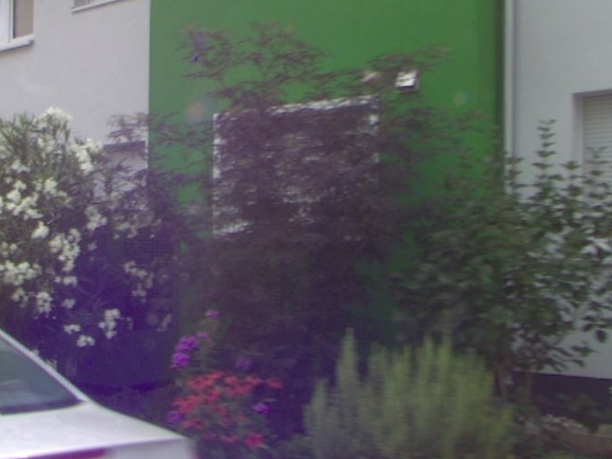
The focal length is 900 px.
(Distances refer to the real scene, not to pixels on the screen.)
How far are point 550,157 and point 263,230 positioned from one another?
2653 millimetres

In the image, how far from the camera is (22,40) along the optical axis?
468 inches

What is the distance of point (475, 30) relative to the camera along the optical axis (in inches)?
306

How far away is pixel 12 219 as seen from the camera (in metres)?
6.65

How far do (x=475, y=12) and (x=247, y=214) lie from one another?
264 cm

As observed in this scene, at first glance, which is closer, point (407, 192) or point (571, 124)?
point (407, 192)

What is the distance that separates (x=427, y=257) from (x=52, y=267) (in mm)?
2859

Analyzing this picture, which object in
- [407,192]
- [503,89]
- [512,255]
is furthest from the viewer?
[503,89]

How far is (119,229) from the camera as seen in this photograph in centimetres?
692

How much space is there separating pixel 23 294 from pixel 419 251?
2908 mm

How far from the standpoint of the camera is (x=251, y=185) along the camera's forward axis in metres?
6.41

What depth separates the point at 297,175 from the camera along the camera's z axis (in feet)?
20.9

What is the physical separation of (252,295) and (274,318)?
0.94ft

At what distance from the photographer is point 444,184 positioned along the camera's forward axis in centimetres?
787

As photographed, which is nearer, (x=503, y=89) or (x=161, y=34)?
(x=503, y=89)

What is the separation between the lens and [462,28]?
7.83 metres

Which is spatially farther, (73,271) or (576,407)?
(576,407)

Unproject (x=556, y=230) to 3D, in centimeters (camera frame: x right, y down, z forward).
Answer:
(159, 1, 637)

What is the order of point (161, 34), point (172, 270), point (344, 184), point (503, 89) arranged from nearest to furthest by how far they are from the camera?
point (344, 184), point (172, 270), point (503, 89), point (161, 34)

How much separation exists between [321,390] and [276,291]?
2.72 feet

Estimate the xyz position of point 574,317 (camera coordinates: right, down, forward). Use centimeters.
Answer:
(194, 63, 721)

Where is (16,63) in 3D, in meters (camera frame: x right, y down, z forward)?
(-3.87, -2.16, 11.67)

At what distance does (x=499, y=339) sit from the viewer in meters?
5.92
